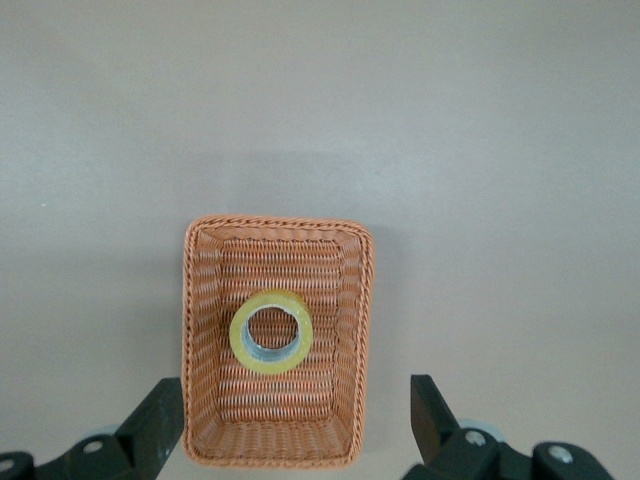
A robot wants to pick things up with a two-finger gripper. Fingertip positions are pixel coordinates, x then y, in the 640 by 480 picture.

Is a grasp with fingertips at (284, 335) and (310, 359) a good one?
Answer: Yes

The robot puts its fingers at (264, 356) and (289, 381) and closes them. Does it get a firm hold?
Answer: No

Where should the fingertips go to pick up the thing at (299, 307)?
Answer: [[289, 333], [317, 341]]

